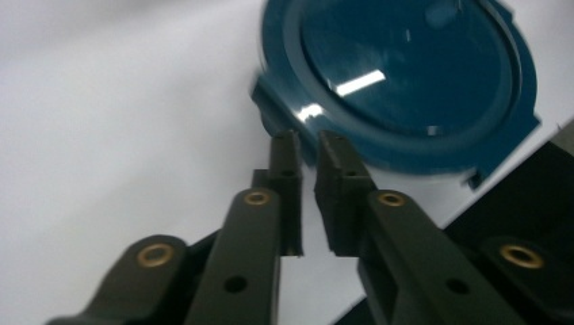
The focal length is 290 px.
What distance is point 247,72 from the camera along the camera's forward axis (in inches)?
8.33

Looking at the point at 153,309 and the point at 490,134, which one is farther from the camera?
the point at 490,134

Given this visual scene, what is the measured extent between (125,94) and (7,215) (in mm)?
92

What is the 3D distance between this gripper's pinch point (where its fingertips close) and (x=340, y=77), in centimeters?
4.9

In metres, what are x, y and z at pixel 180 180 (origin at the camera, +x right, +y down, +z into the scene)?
(-0.064, 0.011, 0.177)

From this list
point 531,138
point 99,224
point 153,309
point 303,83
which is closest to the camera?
point 153,309

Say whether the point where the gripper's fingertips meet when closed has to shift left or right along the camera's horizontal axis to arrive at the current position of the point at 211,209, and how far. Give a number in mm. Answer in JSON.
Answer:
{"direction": "left", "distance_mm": 49}

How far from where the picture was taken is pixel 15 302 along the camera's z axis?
143mm

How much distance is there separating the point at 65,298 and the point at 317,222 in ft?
0.452

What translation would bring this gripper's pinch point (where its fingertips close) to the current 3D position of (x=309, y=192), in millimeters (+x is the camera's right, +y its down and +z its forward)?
(9, 24, 78)

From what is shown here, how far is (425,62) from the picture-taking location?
148 mm

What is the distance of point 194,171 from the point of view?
18.0cm

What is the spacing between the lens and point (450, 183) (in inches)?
7.99

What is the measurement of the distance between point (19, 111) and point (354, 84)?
7.75 inches

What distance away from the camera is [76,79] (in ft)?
0.622

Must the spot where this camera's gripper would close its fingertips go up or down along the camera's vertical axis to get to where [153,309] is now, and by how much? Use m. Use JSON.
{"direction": "down", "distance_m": 0.026}

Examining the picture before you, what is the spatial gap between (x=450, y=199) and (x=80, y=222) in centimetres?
22.7

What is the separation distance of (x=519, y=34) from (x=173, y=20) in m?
0.225

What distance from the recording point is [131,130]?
18.3 centimetres

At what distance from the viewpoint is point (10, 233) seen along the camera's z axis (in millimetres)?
153

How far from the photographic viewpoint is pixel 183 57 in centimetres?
20.8

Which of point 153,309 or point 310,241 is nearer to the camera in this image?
point 153,309

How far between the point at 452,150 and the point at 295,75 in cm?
7.9

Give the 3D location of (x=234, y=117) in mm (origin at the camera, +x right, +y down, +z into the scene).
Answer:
(-35, -31, 198)

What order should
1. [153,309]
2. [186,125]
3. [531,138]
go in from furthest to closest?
[531,138] → [186,125] → [153,309]

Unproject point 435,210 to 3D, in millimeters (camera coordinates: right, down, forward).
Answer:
(98, 32, 194)
